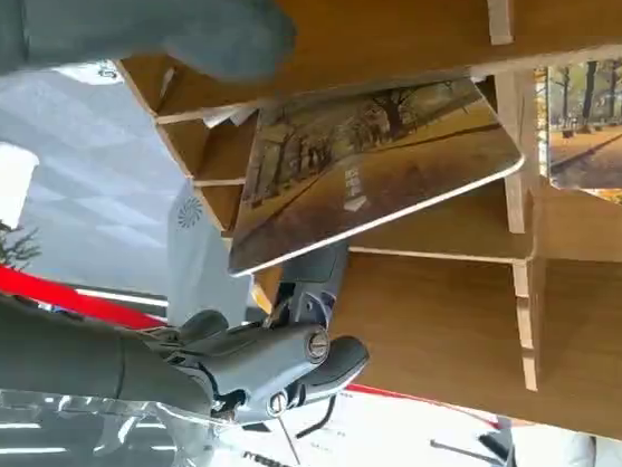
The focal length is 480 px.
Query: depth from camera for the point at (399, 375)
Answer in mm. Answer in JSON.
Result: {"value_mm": 203}
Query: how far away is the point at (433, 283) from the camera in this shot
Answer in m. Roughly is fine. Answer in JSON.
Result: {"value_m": 0.21}
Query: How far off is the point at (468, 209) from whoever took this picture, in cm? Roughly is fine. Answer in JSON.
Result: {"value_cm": 14}
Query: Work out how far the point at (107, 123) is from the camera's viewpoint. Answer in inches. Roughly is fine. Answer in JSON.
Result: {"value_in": 79}
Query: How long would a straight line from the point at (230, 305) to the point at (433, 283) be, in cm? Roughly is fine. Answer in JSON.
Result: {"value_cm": 118}
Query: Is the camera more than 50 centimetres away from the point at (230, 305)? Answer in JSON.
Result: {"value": true}
